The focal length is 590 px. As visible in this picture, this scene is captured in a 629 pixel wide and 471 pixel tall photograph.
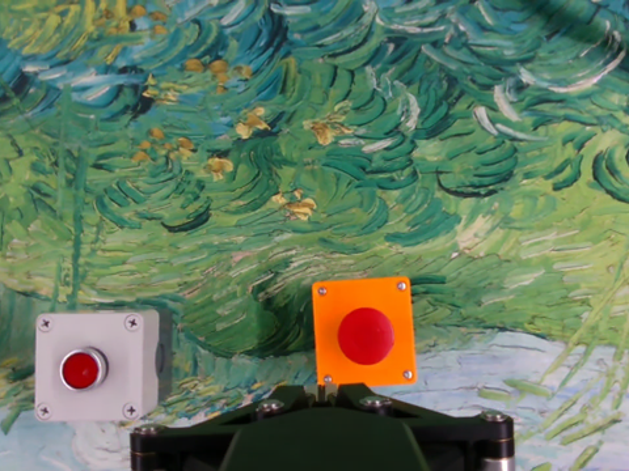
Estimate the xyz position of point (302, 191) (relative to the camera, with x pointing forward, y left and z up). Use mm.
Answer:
(503, 11, 37)

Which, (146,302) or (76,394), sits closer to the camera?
(76,394)

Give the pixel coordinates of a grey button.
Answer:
[96,366]

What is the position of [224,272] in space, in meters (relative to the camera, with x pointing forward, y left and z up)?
(0.500, 0.076, -0.032)

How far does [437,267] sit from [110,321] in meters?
0.260

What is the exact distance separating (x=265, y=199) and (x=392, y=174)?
4.34 inches

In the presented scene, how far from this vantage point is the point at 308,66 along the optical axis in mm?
511

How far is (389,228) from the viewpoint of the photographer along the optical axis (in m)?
0.499

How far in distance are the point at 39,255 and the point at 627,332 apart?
1.622 feet

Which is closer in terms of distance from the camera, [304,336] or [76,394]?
[76,394]

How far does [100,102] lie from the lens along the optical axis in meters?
0.514

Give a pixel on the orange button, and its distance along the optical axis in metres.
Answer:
[363, 332], 0.409 metres

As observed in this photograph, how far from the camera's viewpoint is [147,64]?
1.688 ft

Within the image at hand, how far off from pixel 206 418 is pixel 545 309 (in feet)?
0.971

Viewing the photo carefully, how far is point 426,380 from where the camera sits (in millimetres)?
488

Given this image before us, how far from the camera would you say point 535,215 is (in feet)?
1.628

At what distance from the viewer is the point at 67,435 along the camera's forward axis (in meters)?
0.492

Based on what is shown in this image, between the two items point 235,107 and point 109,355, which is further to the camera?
point 235,107

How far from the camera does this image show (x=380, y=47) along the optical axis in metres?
0.510
